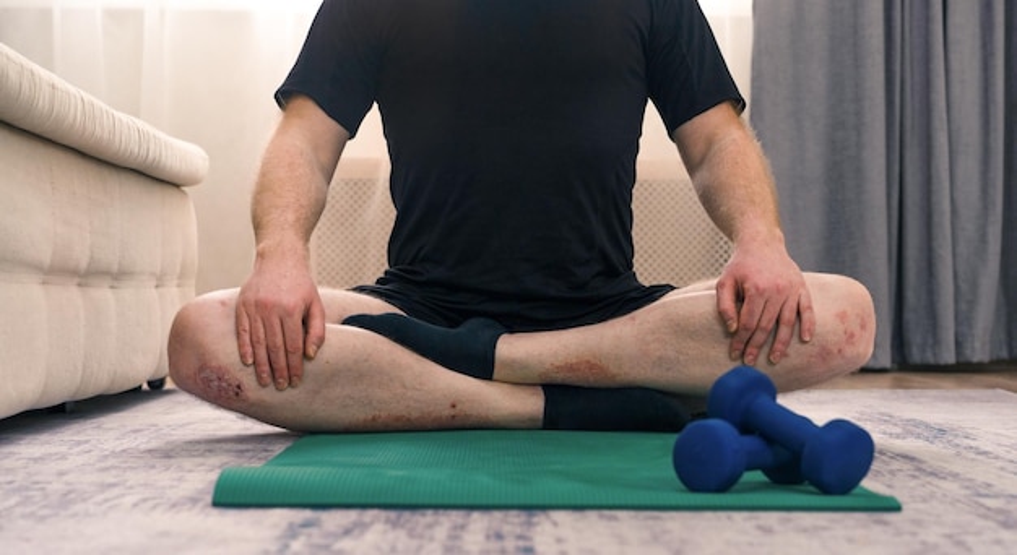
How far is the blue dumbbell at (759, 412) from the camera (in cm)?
89.2
